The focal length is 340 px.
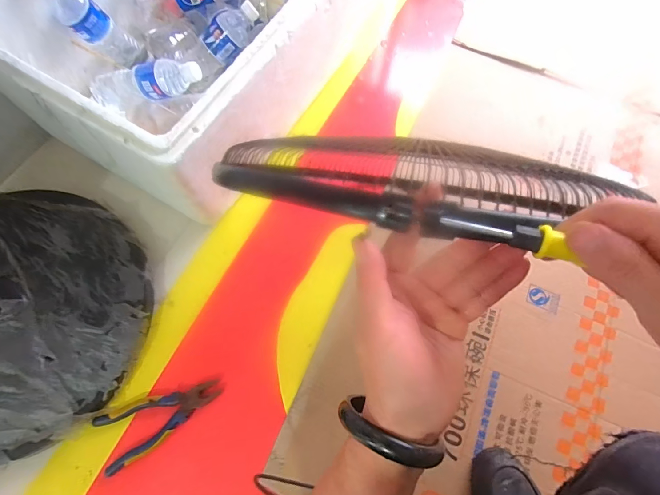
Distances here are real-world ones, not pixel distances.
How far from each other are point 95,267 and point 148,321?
12.5cm

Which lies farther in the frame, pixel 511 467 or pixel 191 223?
pixel 191 223

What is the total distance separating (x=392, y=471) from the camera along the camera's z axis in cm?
19.4

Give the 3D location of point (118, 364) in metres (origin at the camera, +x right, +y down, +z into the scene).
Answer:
(-0.335, 0.185, 0.544)

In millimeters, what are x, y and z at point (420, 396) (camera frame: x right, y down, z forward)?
(51, 84, 193)

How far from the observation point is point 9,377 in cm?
50.2

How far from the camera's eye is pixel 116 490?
51.8cm

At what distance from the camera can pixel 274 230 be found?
0.646 meters

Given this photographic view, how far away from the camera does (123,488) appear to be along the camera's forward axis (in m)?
0.516

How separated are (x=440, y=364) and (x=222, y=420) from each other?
0.483 meters

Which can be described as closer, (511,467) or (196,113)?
(196,113)

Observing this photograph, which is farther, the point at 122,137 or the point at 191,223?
the point at 191,223

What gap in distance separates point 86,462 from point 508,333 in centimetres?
71.6

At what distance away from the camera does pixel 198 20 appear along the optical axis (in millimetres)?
736

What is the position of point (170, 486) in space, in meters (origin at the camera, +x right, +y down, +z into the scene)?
(-0.241, 0.361, 0.517)

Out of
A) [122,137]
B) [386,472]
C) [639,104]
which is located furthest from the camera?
[639,104]

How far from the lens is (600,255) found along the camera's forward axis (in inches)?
6.62

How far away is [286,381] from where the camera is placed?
1.882 ft

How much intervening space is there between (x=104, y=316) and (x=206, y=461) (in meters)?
0.282

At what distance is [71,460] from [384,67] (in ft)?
3.126

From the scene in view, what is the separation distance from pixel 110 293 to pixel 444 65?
32.30 inches

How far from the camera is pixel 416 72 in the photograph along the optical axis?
2.571ft

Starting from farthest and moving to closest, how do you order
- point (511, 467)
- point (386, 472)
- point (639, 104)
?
point (639, 104) → point (511, 467) → point (386, 472)
